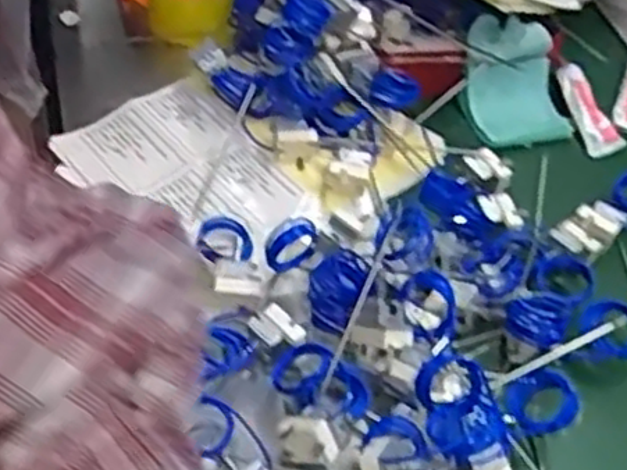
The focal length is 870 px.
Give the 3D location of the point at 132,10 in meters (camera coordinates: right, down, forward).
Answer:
(-0.191, -0.236, 0.915)

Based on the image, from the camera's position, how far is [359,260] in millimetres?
675

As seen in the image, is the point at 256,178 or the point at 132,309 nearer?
the point at 132,309

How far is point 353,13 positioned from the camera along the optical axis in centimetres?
80.9

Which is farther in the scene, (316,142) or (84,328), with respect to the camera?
(316,142)

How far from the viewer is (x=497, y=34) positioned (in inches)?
34.94

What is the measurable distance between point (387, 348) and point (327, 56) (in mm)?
325

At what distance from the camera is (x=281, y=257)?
664 mm

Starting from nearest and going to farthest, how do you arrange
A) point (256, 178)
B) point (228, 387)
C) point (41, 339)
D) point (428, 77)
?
1. point (41, 339)
2. point (228, 387)
3. point (256, 178)
4. point (428, 77)

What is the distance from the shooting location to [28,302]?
0.293 metres

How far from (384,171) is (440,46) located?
0.142 m

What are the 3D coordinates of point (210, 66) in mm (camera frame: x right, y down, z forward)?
(-96, -156, 809)

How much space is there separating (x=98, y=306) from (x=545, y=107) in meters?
0.668

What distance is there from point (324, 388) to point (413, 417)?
0.073 m

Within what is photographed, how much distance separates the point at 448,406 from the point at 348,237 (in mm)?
162

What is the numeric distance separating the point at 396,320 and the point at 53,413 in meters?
0.364

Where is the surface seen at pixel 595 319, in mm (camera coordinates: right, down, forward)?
(214, 65, 677)

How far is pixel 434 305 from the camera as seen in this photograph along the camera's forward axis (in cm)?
65.8

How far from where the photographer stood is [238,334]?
633 mm

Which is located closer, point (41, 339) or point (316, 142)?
point (41, 339)

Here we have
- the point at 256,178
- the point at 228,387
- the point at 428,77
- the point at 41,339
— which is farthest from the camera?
the point at 428,77

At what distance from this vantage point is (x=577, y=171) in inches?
34.43

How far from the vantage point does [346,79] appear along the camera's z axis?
82.7cm
